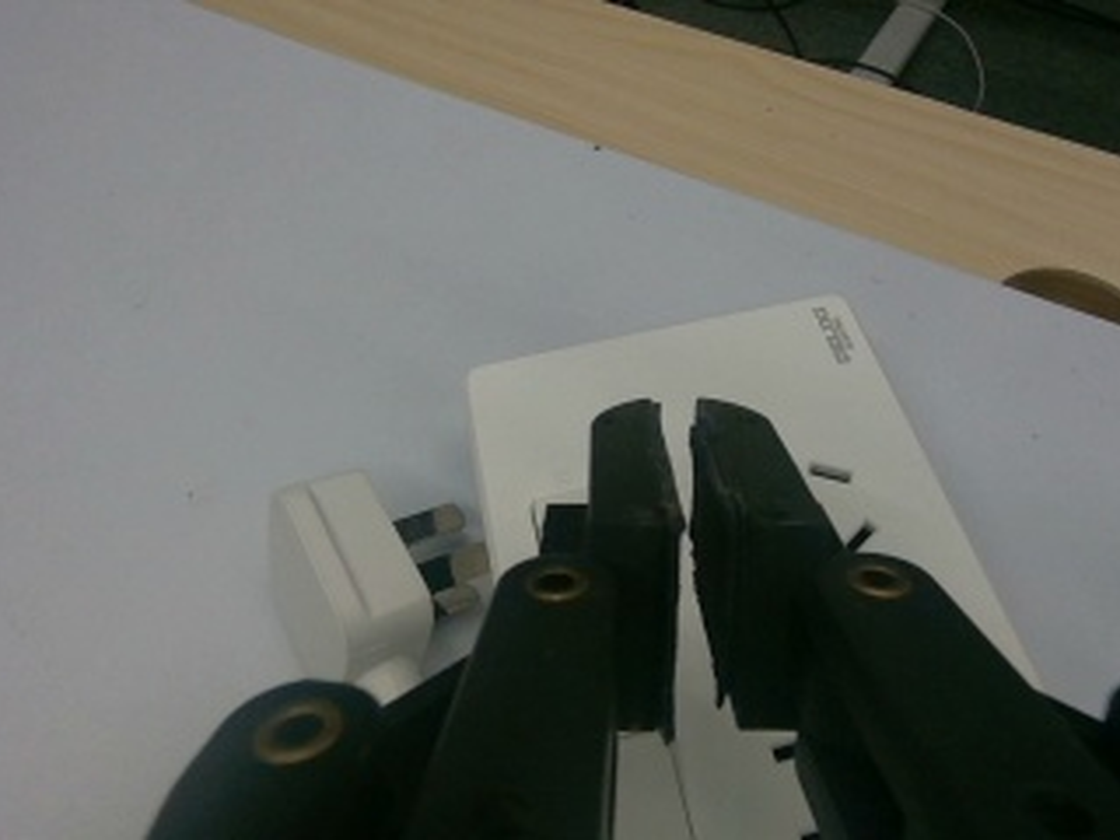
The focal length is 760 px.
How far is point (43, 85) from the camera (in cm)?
25.1
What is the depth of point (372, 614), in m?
0.122
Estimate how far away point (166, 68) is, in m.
0.254
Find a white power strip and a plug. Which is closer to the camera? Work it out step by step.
White power strip: pixel (782, 358), depth ≈ 15.6 cm
Plug: pixel (358, 596), depth ≈ 12.3 cm
Depths: 12.3 < 15.6
Closer to the camera: plug
